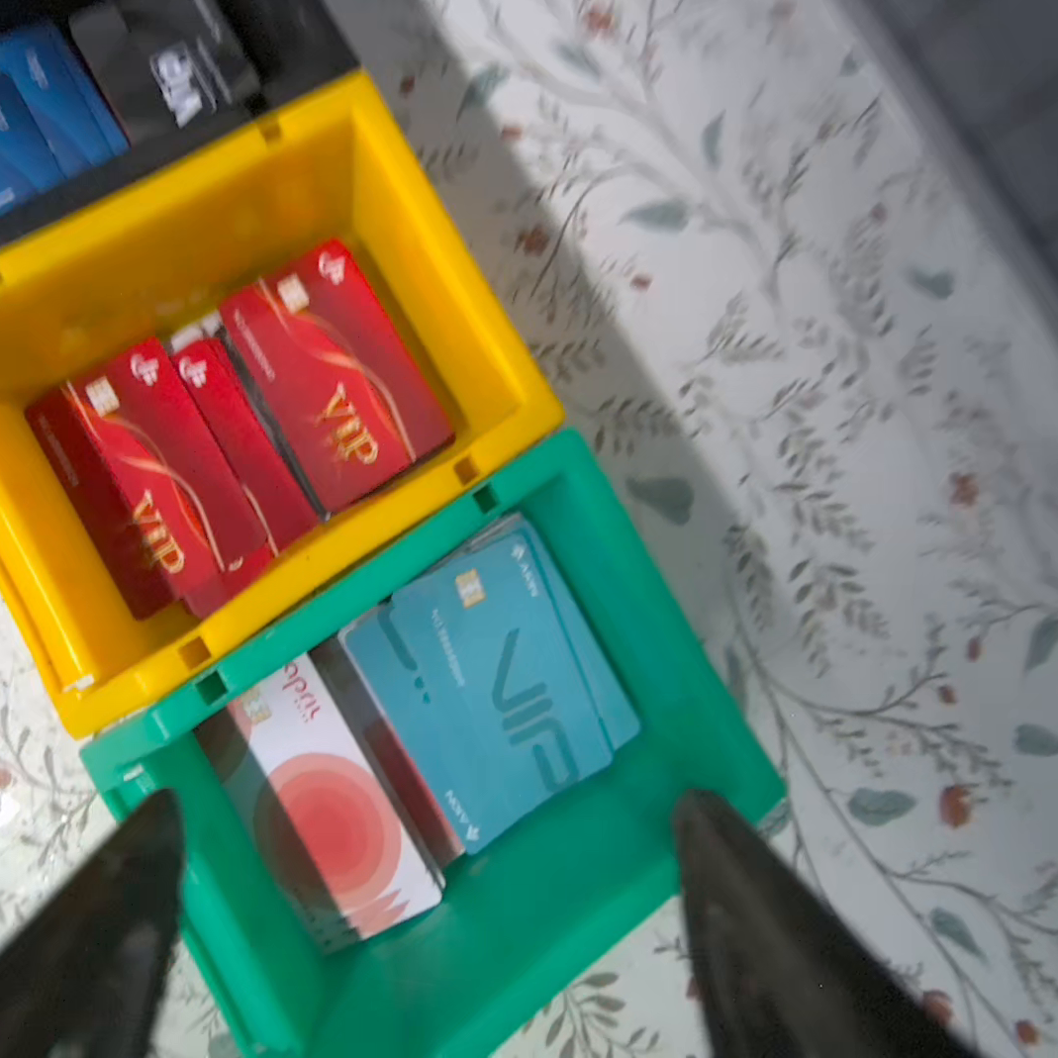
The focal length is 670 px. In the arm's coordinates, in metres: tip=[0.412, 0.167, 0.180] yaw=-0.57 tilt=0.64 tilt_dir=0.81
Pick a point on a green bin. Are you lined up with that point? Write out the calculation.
Green bin: pixel (653, 611)
Spot straight below the gripper: (373, 670)
Offset right in the picture: about 0.078 m
Offset up in the picture: about 0.021 m
Picture right, in the arm's axes = (cos(yaw), sin(yaw)) = (cos(-0.57), sin(-0.57)) = (0.842, -0.540)
Picture up, in the arm's axes = (-sin(yaw), cos(yaw)) = (0.540, 0.842)
Move = offset right * picture right + offset up * picture up = 0.078 * (0.842, -0.540) + 0.021 * (0.540, 0.842) = (0.077, -0.024) m
Target = tip + move = (0.412, 0.167) + (0.077, -0.024) = (0.489, 0.143) m
Length of the move = sqrt(0.077^2 + (-0.024)^2) = 0.081 m
Lined up (within 0.02 m)? 0.081 >= 0.02, so no
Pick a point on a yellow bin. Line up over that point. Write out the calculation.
Yellow bin: pixel (139, 210)
Spot straight below the gripper: (373, 670)
Offset right in the picture: about -0.071 m
Offset up in the picture: about 0.128 m
Picture right, in the arm's axes = (cos(yaw), sin(yaw)) = (cos(-0.57), sin(-0.57)) = (0.842, -0.540)
Picture up, in the arm's axes = (-sin(yaw), cos(yaw)) = (0.540, 0.842)
Move = offset right * picture right + offset up * picture up = -0.071 * (0.842, -0.540) + 0.128 * (0.540, 0.842) = (0.009, 0.146) m
Target = tip + move = (0.412, 0.167) + (0.009, 0.146) = (0.421, 0.313) m
Length of the move = sqrt(0.009^2 + 0.146^2) = 0.146 m
Lined up to begin with (within 0.02 m)? 0.146 >= 0.02, so no
